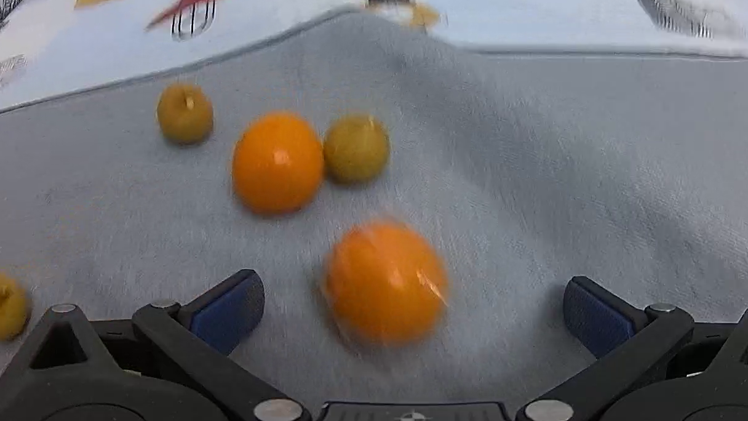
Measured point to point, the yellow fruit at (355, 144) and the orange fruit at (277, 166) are 30 millimetres apart.
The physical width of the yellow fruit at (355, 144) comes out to 24 millimetres.
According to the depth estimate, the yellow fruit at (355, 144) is 165 millimetres from the camera.
